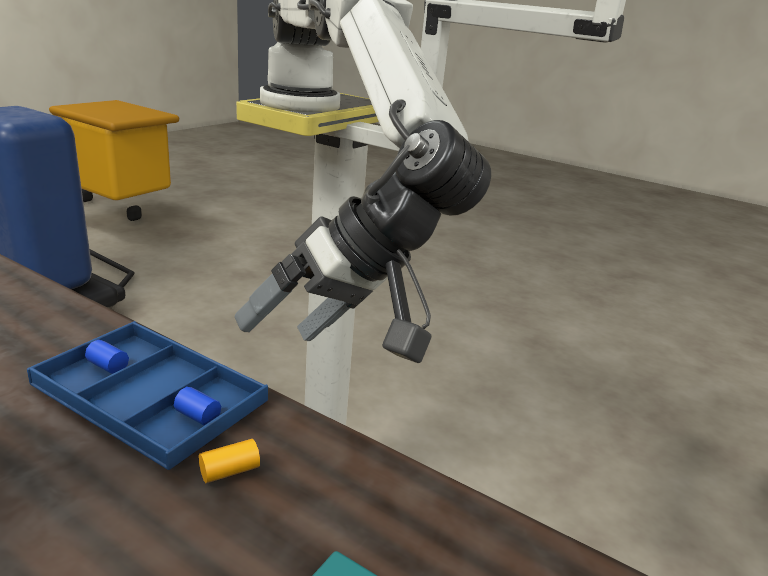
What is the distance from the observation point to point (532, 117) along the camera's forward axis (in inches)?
213.51

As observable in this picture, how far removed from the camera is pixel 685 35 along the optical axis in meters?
4.602

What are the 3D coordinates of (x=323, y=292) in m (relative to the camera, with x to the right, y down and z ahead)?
(-0.048, 0.004, 0.478)

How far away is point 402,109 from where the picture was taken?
1.529 feet

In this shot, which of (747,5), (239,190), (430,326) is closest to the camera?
(430,326)

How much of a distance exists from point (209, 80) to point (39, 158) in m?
3.721

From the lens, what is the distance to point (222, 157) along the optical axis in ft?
14.904

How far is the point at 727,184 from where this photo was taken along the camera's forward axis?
4.777 meters

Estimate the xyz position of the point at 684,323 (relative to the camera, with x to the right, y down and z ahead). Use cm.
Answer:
(135.1, 16.0, 271.3)

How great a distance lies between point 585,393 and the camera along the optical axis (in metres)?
2.138

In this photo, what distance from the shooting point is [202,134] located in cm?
515.2

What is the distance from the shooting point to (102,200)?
136.56 inches

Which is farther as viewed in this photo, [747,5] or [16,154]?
[747,5]

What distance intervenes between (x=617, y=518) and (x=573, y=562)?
1255mm

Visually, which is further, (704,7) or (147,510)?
(704,7)

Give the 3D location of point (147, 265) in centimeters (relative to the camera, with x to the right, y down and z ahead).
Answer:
(-107.9, -10.3, 275.3)

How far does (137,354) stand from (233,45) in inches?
210.22

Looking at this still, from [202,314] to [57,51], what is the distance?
9.515 feet

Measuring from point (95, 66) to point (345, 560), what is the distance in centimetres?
480.9

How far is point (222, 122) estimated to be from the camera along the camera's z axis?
5.611m

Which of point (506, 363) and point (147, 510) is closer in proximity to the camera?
point (147, 510)

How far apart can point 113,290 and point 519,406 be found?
1.537 metres

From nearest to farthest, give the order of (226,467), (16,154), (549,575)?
(549,575) → (226,467) → (16,154)
